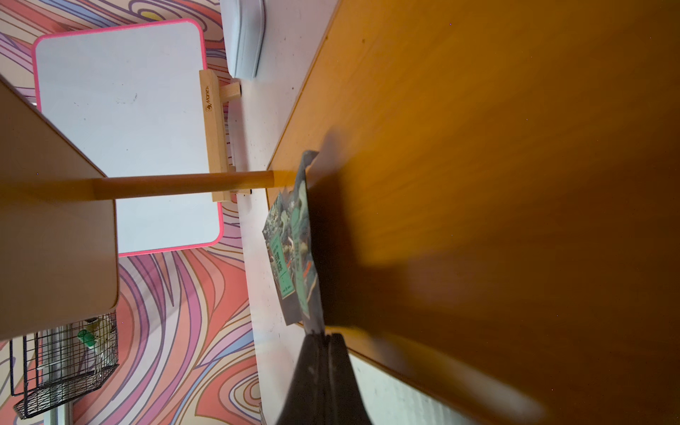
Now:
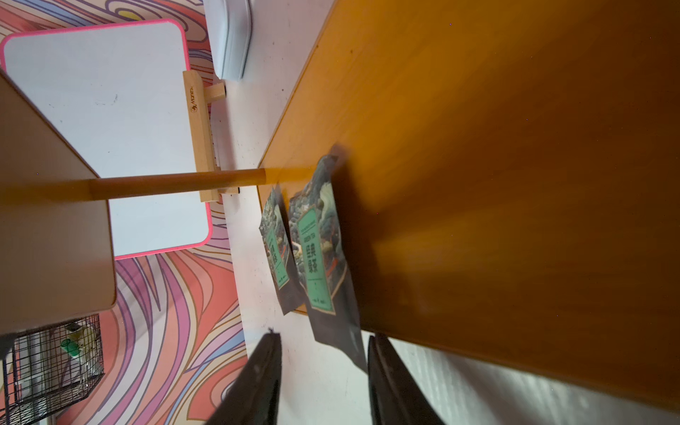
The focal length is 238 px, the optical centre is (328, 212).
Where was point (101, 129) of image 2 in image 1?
[121, 127]
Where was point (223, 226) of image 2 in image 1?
[236, 225]
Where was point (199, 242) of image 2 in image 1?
[209, 242]
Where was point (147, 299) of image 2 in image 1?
[161, 294]
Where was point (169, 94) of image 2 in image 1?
[185, 93]
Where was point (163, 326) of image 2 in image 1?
[176, 321]
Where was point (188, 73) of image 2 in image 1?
[204, 72]
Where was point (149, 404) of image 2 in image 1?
[159, 398]
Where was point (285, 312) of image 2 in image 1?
[288, 323]
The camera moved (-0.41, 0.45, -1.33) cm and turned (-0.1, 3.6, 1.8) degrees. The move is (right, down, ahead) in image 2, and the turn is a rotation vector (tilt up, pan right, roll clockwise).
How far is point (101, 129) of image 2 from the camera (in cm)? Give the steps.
Match in image 1: (121, 127)
Lens distortion: small
With the camera's turn undone = (121, 127) rotated by (0.1, -3.6, -1.8) degrees = (90, 129)
Shift in x = 90 - 101 = -11 px
Pixels from centre = 90 - 328 = -238 px
Depth = (focal length × move right - pixels from centre × move ahead) / shift = (238 × (-0.41) - (-238) × (-1.33)) / (-11) = (-97.58 - 316.54) / (-11) = -414.12 / (-11) = 37.6 cm
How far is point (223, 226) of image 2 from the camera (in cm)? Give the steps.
Match in image 1: (236, 225)
Lens distortion: small
With the camera's turn undone = (236, 225) rotated by (0.1, -3.6, -1.8) degrees = (219, 228)
Shift in x = 219 - 223 = -4 px, too small to triangulate
Estimated depth ≈ 65.8 cm
